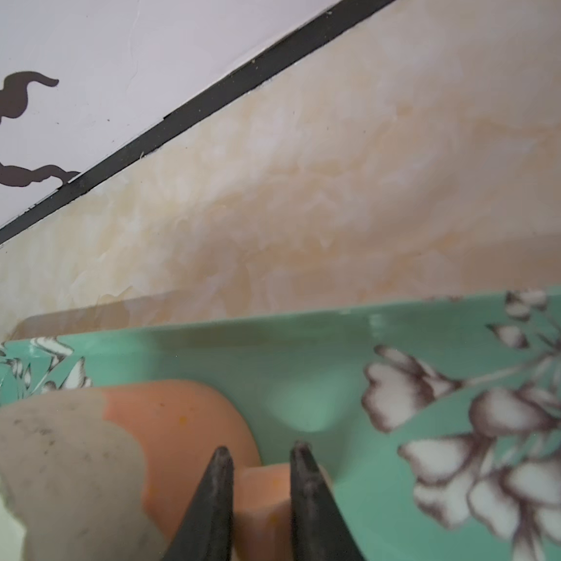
How far ahead of your fingertips is the tray @ column 521, row 426, counting only the way the gripper faces? Use inches. Answer: 0.5 inches.
alignment move for the tray @ column 521, row 426? Use inches. Answer: 3.3 inches right, 0.0 inches up.
